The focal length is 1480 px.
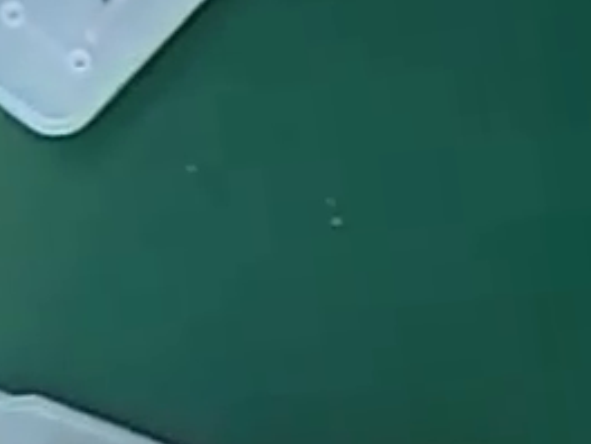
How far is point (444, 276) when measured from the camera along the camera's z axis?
337 mm

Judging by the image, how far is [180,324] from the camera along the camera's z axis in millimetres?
338

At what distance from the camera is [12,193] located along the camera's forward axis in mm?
338

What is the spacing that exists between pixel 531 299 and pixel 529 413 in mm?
25

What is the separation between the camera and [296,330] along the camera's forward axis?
1.106 ft

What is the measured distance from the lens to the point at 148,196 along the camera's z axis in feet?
1.116

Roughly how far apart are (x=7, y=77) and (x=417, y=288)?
0.105 meters

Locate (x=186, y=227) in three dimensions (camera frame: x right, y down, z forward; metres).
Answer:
(-0.025, 0.001, 0.341)

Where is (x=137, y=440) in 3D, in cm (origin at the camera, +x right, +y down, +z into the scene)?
(-3.4, 4.7, 32.2)

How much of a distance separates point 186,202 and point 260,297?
2.7 cm

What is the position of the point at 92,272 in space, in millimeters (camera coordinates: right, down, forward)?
(-46, 11, 339)

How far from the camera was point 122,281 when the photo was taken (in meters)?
0.339

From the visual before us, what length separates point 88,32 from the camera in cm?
33.9

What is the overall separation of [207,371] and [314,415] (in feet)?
0.086

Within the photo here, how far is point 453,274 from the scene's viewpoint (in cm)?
33.7

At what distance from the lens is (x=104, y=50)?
13.28 inches
